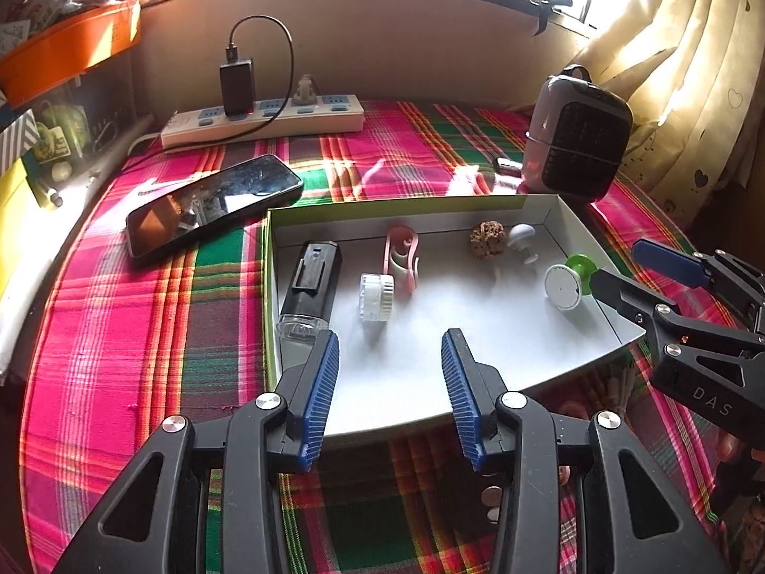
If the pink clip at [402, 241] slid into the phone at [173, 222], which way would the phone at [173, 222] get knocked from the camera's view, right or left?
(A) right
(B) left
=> B
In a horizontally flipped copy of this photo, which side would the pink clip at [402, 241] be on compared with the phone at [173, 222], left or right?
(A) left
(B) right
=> A
